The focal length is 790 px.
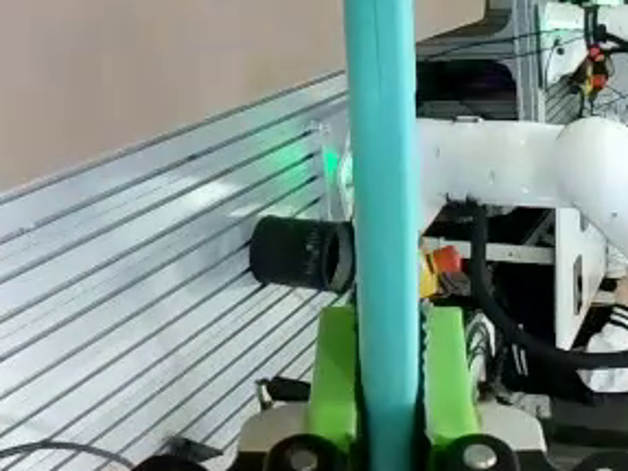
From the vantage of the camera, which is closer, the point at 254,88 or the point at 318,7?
the point at 254,88

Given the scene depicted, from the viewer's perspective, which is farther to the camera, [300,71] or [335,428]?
[300,71]

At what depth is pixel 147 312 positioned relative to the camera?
2.532 feet

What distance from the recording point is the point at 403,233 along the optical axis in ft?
0.41

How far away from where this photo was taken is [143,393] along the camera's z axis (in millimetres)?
774

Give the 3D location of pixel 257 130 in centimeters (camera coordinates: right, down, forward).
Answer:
(-6.7, -12.1, 91.2)

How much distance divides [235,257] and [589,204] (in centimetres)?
40.9

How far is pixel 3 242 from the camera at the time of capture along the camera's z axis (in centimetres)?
60.9

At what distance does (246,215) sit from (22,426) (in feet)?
1.23

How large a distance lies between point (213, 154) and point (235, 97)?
23.4 cm

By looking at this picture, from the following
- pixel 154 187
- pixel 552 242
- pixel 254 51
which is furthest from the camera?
pixel 552 242

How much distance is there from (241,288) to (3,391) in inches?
13.83

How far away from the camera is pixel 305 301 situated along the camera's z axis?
3.360 feet

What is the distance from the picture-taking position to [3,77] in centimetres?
42.6

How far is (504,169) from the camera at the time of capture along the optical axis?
0.96 m

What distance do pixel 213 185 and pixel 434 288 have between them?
17.66 inches

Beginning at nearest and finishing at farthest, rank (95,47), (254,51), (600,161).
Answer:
(95,47)
(254,51)
(600,161)

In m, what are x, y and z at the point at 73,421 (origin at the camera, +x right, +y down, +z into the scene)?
(-0.219, 0.171, 0.686)

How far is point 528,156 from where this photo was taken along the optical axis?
0.95 metres

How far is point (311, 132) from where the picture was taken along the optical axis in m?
1.01

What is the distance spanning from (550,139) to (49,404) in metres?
0.66

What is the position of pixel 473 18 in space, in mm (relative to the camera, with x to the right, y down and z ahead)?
(226, -305, 1071)

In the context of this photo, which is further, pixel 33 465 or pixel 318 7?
pixel 318 7
